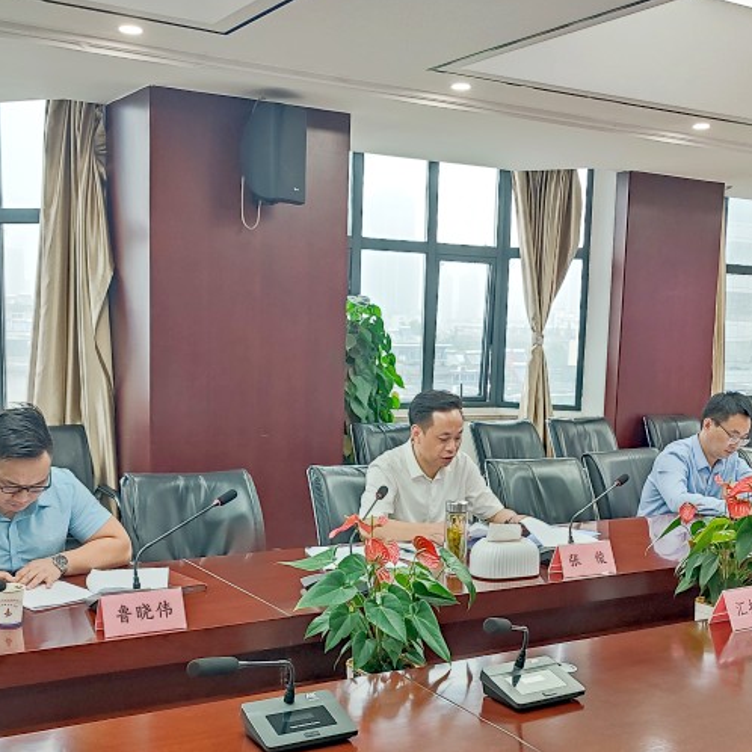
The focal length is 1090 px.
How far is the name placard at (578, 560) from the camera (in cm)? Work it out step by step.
Opposite edges: (549, 567), (615, 560)
True size parallel to the image plane ≈ 21.2 cm
Apparent size = √((615 - 549)² + (567 - 560)²) = 66 px
Distance = focal length · true size / apparent size = 1090 · 21.2 / 66 = 350.1 cm
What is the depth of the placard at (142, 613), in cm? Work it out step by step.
Opposite edges: (96, 619), (185, 609)
True size parallel to the image plane ≈ 21.4 cm
Apparent size = √((185 - 96)² + (619 - 609)²) = 90 px
Distance = focal length · true size / apparent size = 1090 · 21.4 / 90 = 259.2 cm
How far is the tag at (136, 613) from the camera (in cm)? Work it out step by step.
Opposite edges: (97, 619), (185, 608)
True size parallel to the image plane ≈ 21.2 cm
Apparent size = √((185 - 97)² + (619 - 608)²) = 89 px
Distance = focal length · true size / apparent size = 1090 · 21.2 / 89 = 259.6 cm
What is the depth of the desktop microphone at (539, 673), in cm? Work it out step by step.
Opposite edges: (485, 620), (579, 699)
True size parallel to the image plane ≈ 25.9 cm
Apparent size = √((579 - 485)² + (699 - 620)²) = 123 px
Distance = focal length · true size / apparent size = 1090 · 25.9 / 123 = 229.5 cm
